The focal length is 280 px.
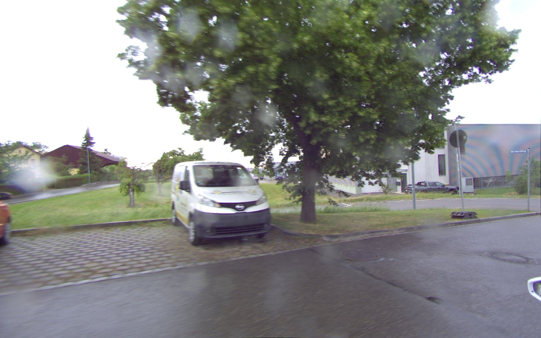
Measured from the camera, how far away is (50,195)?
119ft

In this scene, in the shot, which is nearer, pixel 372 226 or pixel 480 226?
pixel 372 226

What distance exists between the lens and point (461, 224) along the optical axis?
8.21 metres

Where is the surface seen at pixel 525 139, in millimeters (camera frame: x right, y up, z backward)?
(35844, 4247, -39375)

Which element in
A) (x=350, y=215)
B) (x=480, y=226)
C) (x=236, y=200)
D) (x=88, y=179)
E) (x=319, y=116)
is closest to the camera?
(x=319, y=116)

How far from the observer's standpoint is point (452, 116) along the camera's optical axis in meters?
6.98

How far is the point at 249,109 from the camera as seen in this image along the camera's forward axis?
22.6ft

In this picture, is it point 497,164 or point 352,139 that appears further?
point 497,164

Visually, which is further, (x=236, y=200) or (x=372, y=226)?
(x=372, y=226)

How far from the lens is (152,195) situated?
37.9m

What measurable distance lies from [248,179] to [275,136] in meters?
3.88

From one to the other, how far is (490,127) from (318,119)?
43.2 metres

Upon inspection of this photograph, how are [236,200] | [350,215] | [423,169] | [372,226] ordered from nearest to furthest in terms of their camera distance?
[236,200], [372,226], [350,215], [423,169]

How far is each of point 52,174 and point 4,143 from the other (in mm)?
9821

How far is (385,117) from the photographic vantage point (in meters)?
6.79

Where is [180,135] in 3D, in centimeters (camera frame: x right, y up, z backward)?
(-221, 82, -666)

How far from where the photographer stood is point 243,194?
5.85 metres

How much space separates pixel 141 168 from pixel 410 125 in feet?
106

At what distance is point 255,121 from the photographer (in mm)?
6049

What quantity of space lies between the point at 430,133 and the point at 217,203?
7.01 metres

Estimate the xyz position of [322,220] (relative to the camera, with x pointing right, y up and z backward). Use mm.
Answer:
(1447, -1388, -8088)

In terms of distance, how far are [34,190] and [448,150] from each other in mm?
62558

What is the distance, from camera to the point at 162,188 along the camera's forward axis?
45.7 metres
